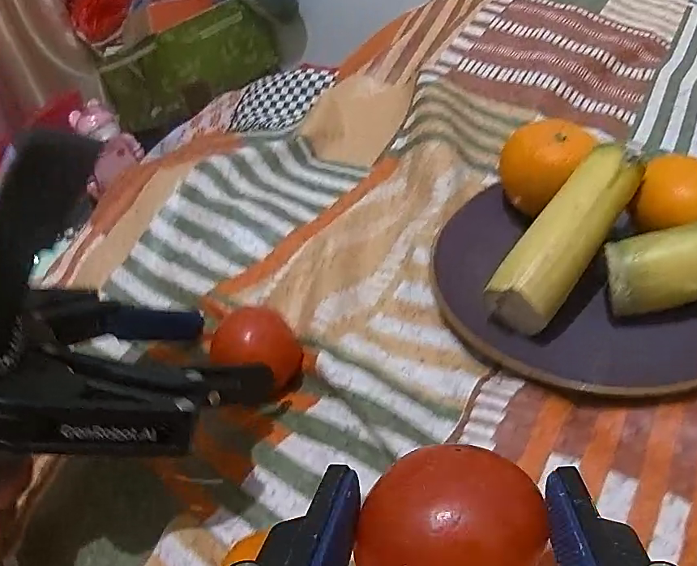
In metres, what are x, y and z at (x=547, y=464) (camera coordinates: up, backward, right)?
(-0.067, -0.168, 0.074)

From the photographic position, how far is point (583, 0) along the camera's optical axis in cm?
45.3

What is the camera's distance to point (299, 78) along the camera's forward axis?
880mm

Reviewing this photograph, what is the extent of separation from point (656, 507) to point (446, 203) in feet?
0.705

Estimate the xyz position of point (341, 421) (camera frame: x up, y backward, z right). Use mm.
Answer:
(-61, -218, -4)

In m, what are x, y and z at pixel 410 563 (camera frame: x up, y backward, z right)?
(-0.060, -0.095, 0.011)

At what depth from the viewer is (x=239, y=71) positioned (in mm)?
1485

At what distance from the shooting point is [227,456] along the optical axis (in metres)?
0.216

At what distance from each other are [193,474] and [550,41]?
18.14 inches

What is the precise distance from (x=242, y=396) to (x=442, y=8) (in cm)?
48.6

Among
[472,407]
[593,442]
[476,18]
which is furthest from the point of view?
[476,18]

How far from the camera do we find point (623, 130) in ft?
1.172

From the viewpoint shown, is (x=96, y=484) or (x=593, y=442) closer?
(x=593, y=442)

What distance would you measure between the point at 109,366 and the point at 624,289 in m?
0.217

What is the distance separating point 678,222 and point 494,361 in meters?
0.123

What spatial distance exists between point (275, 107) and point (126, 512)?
0.819 metres

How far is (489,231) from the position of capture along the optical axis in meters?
0.290

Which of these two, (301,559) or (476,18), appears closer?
(301,559)

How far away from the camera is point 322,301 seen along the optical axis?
0.266 metres

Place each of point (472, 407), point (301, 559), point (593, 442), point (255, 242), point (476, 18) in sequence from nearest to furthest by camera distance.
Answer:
1. point (301, 559)
2. point (593, 442)
3. point (472, 407)
4. point (255, 242)
5. point (476, 18)

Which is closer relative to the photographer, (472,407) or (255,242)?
(472,407)

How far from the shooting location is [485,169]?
1.134ft

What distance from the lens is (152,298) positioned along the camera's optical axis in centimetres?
34.3
